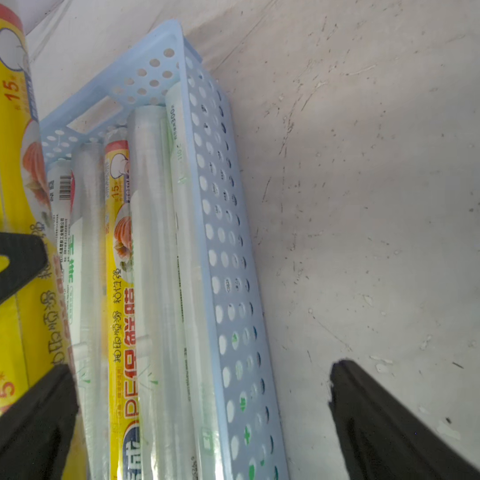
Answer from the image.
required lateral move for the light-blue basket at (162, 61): left
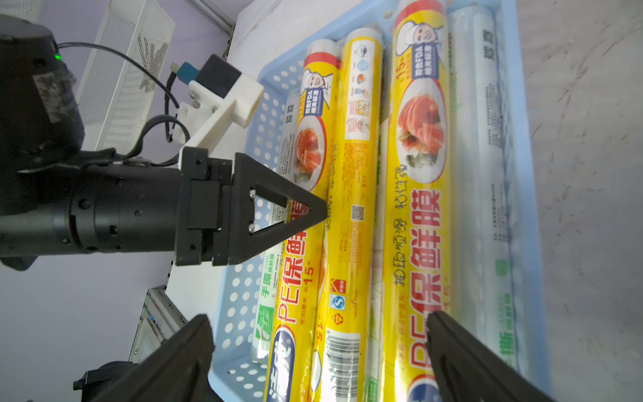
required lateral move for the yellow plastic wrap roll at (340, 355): right
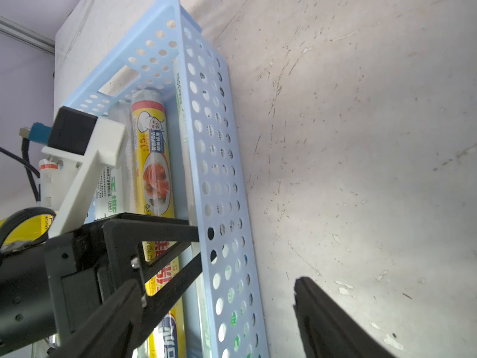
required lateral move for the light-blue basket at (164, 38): left
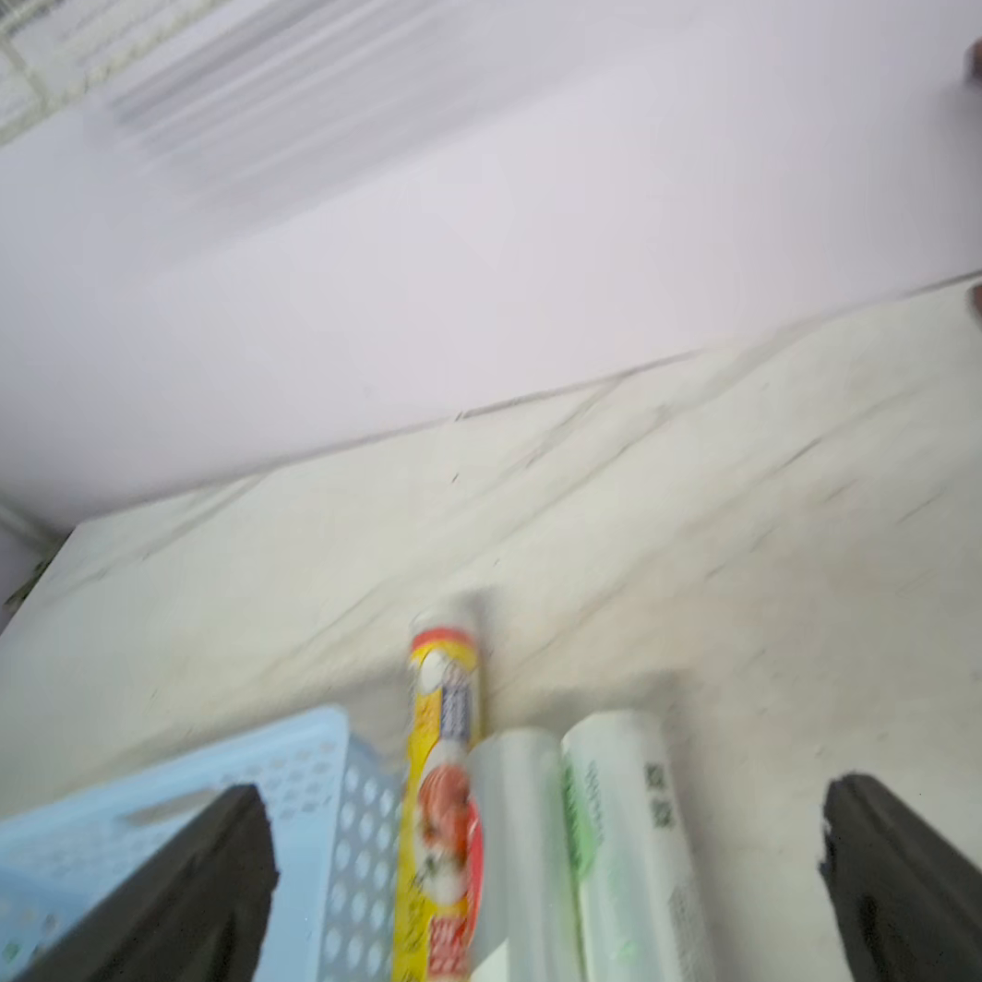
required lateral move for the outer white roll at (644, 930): right
